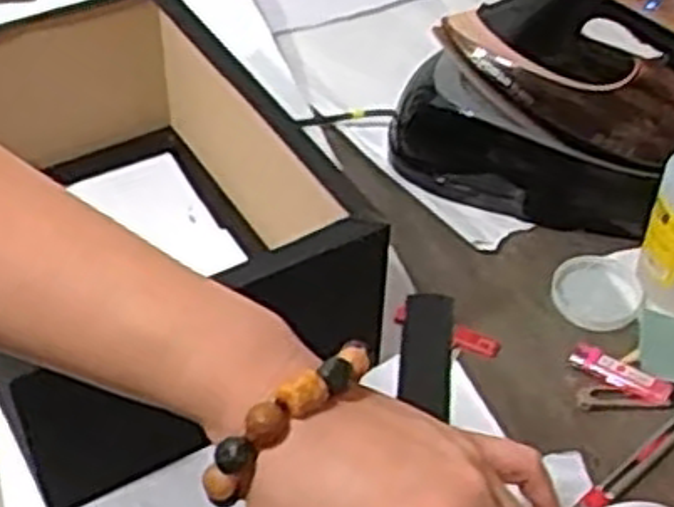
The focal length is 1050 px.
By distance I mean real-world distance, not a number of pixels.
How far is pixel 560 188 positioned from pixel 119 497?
1.553 feet

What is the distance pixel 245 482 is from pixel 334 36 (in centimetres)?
81.8

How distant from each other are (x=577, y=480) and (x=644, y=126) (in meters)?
0.320

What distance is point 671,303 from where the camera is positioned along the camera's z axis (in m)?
0.837

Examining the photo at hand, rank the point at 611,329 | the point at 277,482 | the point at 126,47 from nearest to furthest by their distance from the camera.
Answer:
the point at 277,482 → the point at 611,329 → the point at 126,47

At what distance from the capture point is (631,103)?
0.879 meters

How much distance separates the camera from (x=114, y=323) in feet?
1.223

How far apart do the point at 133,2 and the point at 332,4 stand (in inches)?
12.80

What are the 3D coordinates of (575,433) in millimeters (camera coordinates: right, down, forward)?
(172, 130, 756)

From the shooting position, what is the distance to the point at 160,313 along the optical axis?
14.71 inches

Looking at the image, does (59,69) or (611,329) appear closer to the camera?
(611,329)

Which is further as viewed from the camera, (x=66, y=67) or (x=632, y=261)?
(x=66, y=67)

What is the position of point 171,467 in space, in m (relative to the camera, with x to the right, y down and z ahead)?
(-0.116, 0.150, 0.737)

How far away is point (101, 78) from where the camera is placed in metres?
0.994

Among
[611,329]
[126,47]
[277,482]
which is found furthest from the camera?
[126,47]

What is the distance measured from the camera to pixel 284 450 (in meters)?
0.368

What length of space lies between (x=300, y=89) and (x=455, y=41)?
19.1cm

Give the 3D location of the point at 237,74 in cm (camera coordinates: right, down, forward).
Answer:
(-8.2, -14.6, 85.3)

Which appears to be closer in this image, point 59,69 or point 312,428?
point 312,428

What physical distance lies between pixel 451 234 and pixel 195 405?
0.554 meters

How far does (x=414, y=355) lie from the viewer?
20.07 inches

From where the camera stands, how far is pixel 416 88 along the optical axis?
0.959 meters

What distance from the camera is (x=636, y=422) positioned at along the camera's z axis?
30.30 inches
